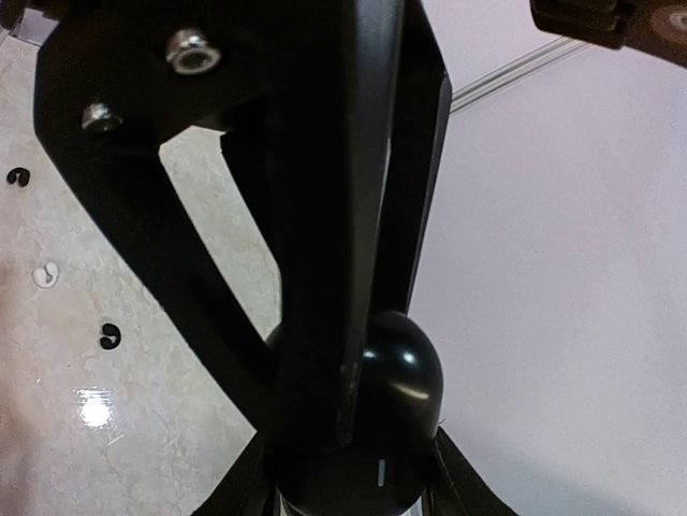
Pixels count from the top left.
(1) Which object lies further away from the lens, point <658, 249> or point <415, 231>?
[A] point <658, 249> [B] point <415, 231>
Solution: A
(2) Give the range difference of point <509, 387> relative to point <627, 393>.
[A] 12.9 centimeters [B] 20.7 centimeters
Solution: A
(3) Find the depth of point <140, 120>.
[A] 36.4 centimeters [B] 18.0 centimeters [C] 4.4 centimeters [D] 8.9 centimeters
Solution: C
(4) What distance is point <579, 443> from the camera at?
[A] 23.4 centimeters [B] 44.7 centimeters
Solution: B
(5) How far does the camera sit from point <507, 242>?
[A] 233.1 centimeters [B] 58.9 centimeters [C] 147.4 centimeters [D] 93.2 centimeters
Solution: B
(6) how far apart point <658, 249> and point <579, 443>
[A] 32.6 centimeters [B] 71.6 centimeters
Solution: A
